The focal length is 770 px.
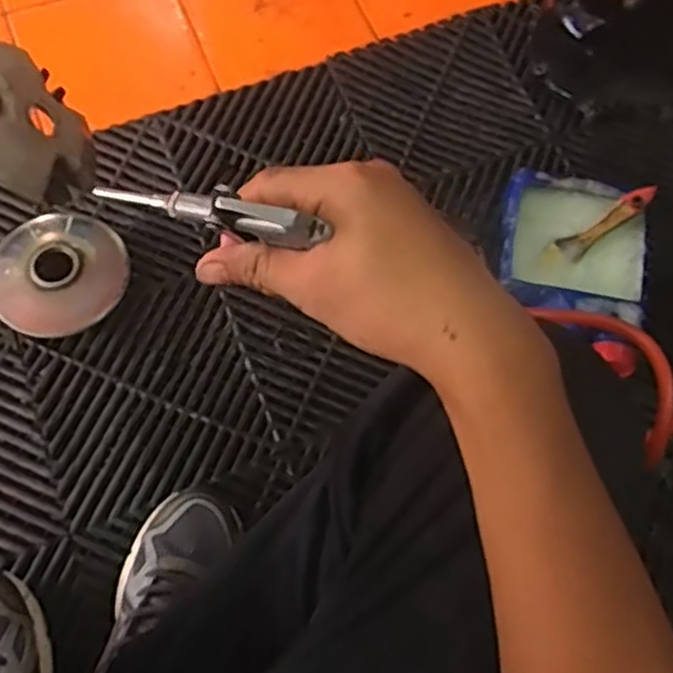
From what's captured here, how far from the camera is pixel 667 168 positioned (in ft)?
2.680

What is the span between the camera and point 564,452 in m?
0.300

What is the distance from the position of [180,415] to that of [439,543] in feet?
1.375

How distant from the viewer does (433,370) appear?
0.307 metres

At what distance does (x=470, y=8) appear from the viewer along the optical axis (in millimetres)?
883

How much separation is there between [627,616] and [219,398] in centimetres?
49.7

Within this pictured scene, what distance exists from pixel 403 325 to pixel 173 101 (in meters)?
0.635

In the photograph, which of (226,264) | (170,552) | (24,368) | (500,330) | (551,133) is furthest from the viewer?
(551,133)

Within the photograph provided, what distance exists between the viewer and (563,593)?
29.6 centimetres

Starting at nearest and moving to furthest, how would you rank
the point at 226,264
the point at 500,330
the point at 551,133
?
1. the point at 500,330
2. the point at 226,264
3. the point at 551,133

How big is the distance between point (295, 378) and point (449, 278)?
0.450 m

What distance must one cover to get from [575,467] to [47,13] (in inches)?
32.65

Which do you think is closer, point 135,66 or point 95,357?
point 95,357

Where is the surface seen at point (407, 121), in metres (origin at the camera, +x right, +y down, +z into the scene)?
(0.078, -0.237, 0.836)

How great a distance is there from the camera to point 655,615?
11.80 inches

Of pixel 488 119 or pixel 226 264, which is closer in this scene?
pixel 226 264

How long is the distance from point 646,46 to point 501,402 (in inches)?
24.19

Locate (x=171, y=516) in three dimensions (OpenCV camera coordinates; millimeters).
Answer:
(-137, 148, 637)

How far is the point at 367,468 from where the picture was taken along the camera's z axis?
0.403 meters

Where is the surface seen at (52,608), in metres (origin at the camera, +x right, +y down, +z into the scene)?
(-0.242, 0.231, 0.658)

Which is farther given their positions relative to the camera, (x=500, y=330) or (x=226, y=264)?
(x=226, y=264)

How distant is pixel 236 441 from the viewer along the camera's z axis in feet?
2.362

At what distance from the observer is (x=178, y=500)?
2.116 feet
